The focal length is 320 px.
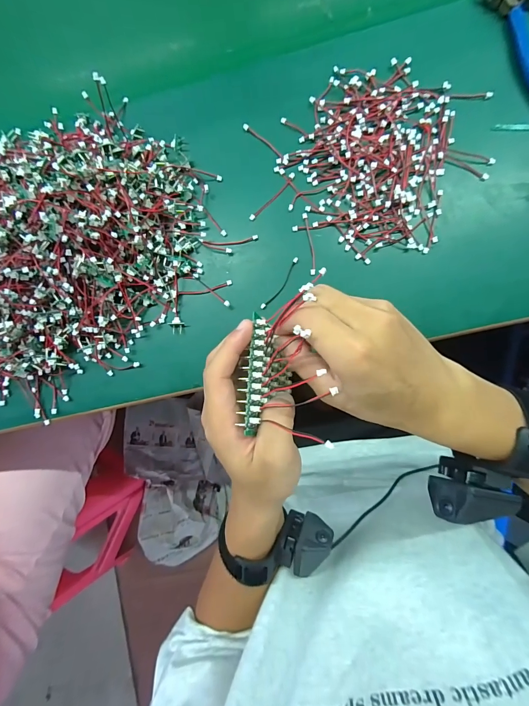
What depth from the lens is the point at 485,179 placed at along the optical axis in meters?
0.288

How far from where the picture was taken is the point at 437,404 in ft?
0.649

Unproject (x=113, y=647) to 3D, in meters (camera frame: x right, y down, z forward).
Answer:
(-0.560, 1.096, 1.197)

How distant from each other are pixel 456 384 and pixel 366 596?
19.0cm

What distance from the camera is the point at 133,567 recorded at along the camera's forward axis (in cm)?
103.9

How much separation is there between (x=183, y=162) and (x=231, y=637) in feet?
1.450

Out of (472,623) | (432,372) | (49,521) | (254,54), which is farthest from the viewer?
(49,521)

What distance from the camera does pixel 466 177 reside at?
0.953ft

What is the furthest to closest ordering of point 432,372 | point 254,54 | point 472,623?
point 254,54
point 472,623
point 432,372

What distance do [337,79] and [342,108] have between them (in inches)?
1.13

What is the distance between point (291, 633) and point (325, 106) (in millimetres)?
467

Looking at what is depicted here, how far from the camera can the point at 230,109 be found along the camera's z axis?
1.035ft

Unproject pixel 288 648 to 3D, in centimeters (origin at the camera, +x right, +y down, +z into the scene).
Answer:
(1.9, 23.9, 26.0)

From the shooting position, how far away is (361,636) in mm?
237

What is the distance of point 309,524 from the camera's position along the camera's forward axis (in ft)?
0.908

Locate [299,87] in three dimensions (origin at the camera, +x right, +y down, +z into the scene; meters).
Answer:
(0.034, -0.252, 0.306)

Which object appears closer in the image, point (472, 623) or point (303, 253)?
point (472, 623)

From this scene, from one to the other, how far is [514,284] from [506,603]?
24.7 cm

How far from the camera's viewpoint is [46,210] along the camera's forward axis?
259 mm

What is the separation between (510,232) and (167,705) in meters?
0.484

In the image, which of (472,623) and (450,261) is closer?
(472,623)

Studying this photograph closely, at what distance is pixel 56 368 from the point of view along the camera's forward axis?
316 millimetres
